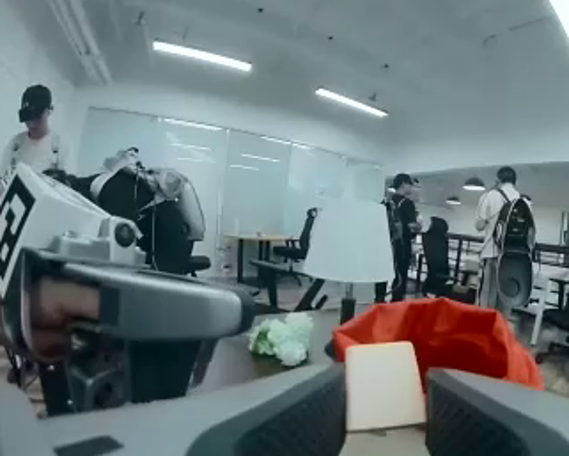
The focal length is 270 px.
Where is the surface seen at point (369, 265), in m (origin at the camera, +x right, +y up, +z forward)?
(0.173, -0.079, 0.535)

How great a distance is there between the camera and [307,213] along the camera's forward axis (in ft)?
15.024

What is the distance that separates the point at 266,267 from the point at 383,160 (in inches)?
169.40

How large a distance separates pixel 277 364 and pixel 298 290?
3.286 metres

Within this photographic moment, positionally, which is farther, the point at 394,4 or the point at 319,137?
the point at 319,137

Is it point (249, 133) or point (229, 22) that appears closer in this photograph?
point (229, 22)

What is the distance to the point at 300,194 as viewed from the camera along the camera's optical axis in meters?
4.778

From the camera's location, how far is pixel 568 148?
2.014 meters

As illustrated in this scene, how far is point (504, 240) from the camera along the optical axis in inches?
59.74

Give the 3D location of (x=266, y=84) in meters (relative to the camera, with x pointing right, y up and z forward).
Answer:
(-0.433, 2.503, 4.621)

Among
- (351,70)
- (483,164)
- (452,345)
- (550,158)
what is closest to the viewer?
(452,345)

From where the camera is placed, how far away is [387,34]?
304.9cm

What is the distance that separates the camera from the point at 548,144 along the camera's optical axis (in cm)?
226.5

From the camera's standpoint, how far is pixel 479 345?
220 millimetres

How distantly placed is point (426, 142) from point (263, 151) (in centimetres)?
294.7

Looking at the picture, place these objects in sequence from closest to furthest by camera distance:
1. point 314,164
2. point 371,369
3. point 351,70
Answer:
point 371,369 < point 351,70 < point 314,164

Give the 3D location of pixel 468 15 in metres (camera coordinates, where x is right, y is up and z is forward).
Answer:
(1.872, 2.596, 2.130)

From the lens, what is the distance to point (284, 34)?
3.588 m

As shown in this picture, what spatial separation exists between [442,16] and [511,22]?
2.769 feet

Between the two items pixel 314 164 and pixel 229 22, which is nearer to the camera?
pixel 229 22

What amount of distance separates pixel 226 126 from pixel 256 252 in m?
2.096

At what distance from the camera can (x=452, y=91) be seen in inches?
145.06

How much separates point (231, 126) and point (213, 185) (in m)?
1.003
